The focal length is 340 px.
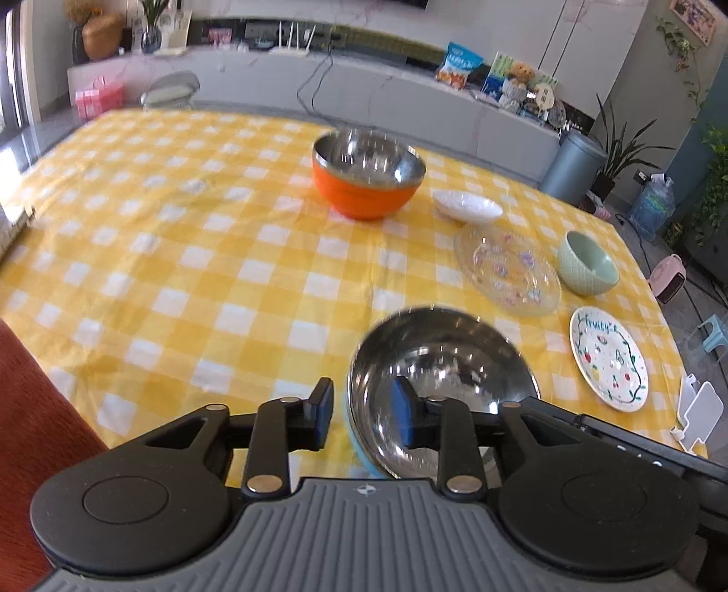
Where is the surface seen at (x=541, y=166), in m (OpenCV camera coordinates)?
(0.971, -0.755, 1.578)

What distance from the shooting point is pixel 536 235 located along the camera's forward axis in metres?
0.468

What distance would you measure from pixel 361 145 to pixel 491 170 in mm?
1477

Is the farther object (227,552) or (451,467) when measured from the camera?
(451,467)

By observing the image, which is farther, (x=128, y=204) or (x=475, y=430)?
(x=128, y=204)

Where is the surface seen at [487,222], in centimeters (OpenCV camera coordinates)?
(16.0, -10.7, 41.7)

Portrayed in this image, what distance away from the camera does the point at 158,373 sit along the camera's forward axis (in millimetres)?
221

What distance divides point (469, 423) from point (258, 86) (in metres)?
1.856

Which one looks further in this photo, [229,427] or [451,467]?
[229,427]

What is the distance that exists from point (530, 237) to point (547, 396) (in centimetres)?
26.4

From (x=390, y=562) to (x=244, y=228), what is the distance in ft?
1.131

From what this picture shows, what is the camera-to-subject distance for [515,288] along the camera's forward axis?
37.2 centimetres

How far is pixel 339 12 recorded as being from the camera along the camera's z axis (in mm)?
1292

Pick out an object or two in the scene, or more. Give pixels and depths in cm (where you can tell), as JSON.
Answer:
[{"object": "orange steel-lined bowl", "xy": [369, 178]}, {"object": "yellow checked tablecloth", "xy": [182, 273], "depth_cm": 28.3}, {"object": "clear glass plate", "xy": [508, 269]}, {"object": "green bowl", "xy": [588, 264]}, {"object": "white stand", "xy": [701, 419]}, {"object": "fruit-painted plate", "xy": [608, 360], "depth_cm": 32.6}]

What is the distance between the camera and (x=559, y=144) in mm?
1458

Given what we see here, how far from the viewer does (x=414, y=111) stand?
1.485 meters

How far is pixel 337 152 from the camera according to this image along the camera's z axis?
0.360m

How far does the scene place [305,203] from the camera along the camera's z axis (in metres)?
0.384
